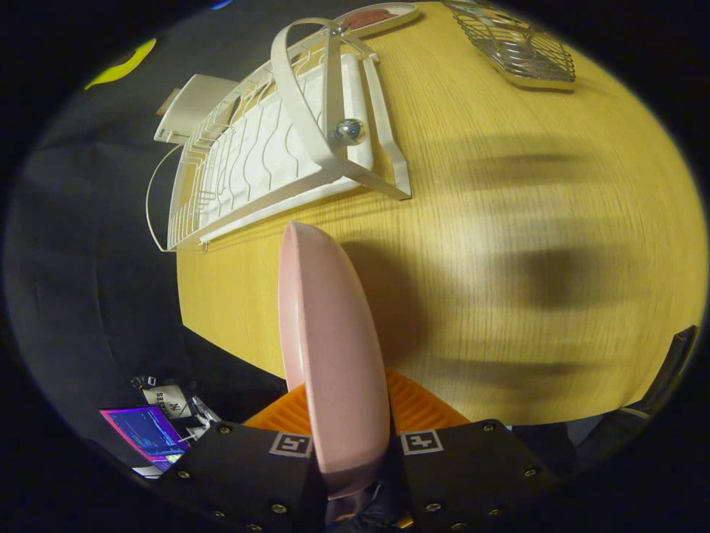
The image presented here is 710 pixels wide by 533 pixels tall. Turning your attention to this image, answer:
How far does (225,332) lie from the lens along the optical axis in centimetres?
34.7

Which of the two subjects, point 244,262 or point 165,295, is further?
point 165,295

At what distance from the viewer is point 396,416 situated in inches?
3.18

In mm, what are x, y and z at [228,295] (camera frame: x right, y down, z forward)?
(-196, 48, 336)

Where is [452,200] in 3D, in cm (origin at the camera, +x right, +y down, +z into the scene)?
(6.5, -5.1, 14.8)

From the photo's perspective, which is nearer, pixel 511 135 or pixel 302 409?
pixel 302 409

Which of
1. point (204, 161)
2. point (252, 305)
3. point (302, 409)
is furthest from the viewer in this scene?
point (204, 161)

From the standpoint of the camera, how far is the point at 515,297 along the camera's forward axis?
0.12m

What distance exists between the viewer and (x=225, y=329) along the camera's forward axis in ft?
1.14

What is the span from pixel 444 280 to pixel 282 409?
127 mm

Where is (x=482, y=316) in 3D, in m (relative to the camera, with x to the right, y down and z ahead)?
(0.080, 0.035, 0.134)

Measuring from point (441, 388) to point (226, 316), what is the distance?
33.1 cm

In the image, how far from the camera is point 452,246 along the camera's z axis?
0.487 ft

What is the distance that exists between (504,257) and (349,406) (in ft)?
0.41

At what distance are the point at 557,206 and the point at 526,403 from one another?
0.15 meters

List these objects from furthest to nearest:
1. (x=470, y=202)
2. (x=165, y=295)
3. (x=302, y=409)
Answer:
(x=165, y=295)
(x=470, y=202)
(x=302, y=409)

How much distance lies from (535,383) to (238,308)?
0.35m

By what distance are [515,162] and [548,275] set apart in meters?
0.09

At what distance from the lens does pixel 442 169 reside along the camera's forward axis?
0.15 metres

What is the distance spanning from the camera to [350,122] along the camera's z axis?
10.0 centimetres

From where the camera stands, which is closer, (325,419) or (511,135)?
(325,419)

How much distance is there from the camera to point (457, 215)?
0.480 ft

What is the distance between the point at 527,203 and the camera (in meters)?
0.12
